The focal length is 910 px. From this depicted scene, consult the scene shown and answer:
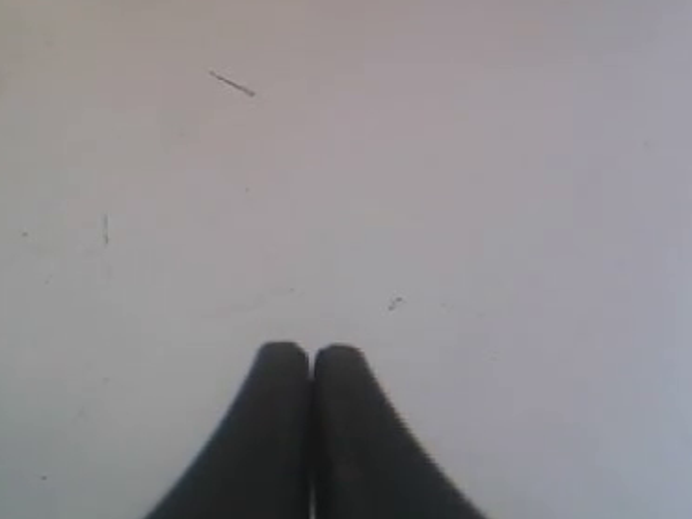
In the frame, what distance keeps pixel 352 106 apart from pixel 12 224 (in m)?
0.170

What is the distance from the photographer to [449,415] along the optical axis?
30.9 centimetres

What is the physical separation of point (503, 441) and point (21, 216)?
0.223m

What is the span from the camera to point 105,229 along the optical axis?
15.11 inches

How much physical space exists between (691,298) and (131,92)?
0.933 ft

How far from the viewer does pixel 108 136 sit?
43.6cm

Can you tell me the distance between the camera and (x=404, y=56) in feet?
1.599

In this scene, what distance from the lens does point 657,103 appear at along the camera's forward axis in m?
0.447

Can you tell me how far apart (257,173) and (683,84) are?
8.59 inches

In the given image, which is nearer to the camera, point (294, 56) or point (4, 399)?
point (4, 399)

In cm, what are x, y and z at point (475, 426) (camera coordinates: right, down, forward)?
(4.1, 5.3, 30.5)

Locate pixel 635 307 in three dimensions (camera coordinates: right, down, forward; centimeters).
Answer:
(10.5, 1.7, 34.4)

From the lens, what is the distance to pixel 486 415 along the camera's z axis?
0.308 metres

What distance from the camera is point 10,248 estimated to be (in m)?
0.376

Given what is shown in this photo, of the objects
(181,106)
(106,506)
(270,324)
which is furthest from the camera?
(181,106)

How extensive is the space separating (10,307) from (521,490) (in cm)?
19.7

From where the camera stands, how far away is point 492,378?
0.320 meters

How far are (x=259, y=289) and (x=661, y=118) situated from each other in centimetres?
21.4

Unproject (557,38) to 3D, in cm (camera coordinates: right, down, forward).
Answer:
(11.5, -12.1, 49.8)

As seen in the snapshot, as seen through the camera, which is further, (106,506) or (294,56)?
(294,56)

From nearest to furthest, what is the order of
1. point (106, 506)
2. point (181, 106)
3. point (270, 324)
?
point (106, 506) < point (270, 324) < point (181, 106)

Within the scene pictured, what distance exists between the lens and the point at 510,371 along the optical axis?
1.057 ft

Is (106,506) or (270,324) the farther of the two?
(270,324)
